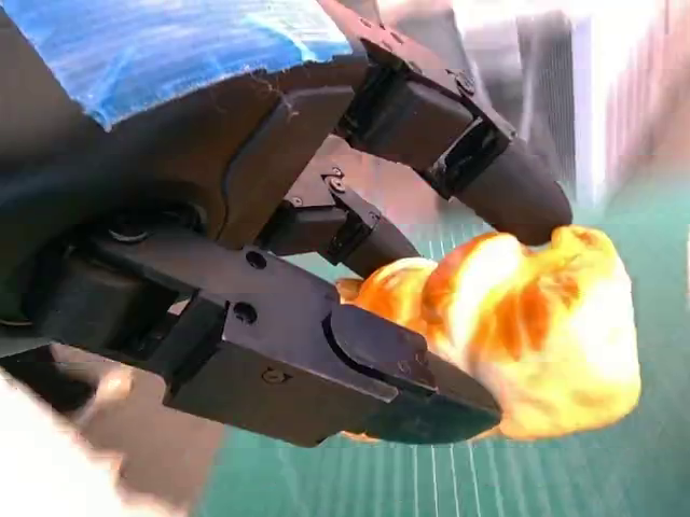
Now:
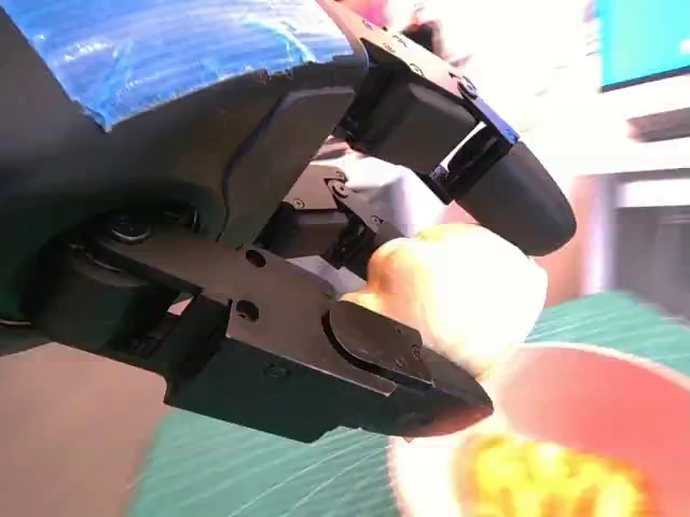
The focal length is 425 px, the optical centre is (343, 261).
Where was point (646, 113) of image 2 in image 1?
out of view
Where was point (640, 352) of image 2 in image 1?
out of view
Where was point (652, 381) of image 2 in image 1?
out of view
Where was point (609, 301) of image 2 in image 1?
out of view
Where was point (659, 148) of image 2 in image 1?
out of view
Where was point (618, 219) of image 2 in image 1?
out of view
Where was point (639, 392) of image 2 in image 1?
out of view
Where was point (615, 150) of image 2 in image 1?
out of view
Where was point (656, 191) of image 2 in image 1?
out of view
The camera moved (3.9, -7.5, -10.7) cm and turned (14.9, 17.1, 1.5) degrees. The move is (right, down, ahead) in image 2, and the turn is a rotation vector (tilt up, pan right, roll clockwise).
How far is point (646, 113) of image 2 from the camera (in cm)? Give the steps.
Match in image 1: out of view, so can't triangulate
Depth by eye ~ 99.8 cm
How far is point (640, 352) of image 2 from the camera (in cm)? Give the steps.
Match in image 1: out of view, so can't triangulate
Depth by eye ~ 42.3 cm
